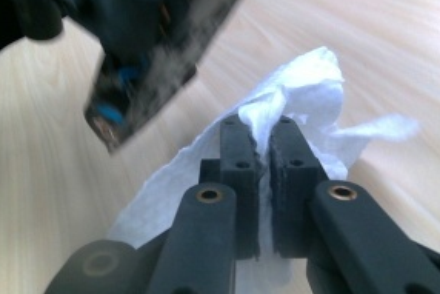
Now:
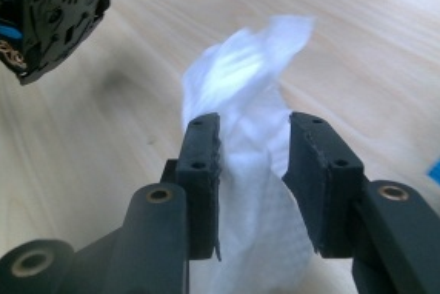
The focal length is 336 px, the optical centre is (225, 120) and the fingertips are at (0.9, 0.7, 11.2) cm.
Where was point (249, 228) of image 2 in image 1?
out of view
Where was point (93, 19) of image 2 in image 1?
[177, 88]
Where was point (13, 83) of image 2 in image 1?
[97, 144]
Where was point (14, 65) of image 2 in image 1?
[106, 138]
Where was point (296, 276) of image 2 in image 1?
out of view
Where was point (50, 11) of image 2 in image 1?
[148, 94]
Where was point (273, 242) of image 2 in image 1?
out of view
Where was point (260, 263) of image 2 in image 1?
out of view
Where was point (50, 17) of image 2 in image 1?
[146, 99]
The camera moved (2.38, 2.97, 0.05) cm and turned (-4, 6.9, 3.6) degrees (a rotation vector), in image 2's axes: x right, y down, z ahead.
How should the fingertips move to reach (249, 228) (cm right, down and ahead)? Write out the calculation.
Match in image 1: out of view, so can't triangulate
Estimated depth ~ 10.5 cm
Right of the camera = (x - centre x) * depth / focal length = (249 - 225) * 10.5 / 336 = 0.8 cm
Down from the camera = (y - centre y) * depth / focal length = (228 - 120) * 10.5 / 336 = 3.4 cm
From the fingertips = (right, down, depth) - fingertips = (0.8, 3.4, 10.5) - (0.9, 0.7, 11.2) = (-0.1, 2.7, -0.7) cm
Between the fingers? no
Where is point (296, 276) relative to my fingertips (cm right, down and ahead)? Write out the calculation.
Match in image 1: out of view, so can't triangulate
Estimated depth ~ 10.2 cm
Right of the camera = (x - centre x) * depth / focal length = (296 - 225) * 10.2 / 336 = 2.2 cm
Down from the camera = (y - centre y) * depth / focal length = (276 - 120) * 10.2 / 336 = 4.7 cm
From the fingertips = (right, down, depth) - fingertips = (2.2, 4.7, 10.2) - (0.9, 0.7, 11.2) = (1.3, 4.0, -1.0) cm
Between the fingers? no
